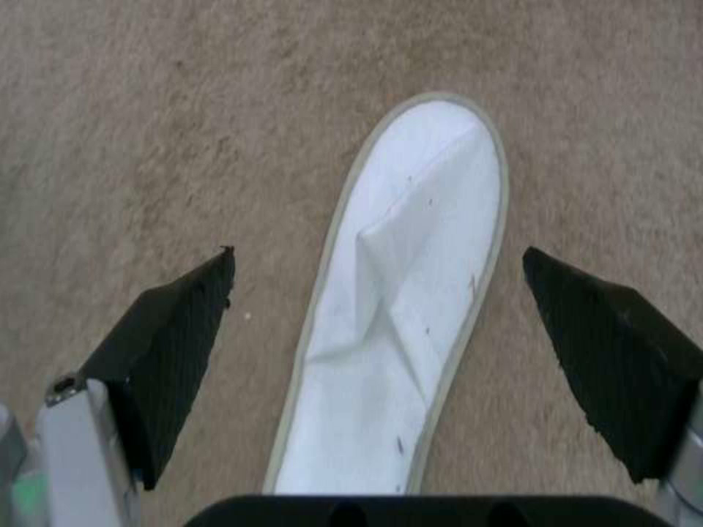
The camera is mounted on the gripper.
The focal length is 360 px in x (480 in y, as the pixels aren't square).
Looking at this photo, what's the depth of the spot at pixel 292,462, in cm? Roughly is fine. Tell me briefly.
20 cm from the camera.
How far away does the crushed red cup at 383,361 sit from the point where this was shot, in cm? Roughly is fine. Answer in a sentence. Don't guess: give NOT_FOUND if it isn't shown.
NOT_FOUND
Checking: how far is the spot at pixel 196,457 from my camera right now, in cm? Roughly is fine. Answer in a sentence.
I'd estimate 21 cm.
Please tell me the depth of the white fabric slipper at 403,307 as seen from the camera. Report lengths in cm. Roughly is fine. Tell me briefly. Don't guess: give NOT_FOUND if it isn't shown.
Depth: 21 cm.
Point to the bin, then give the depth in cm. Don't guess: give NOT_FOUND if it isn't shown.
NOT_FOUND
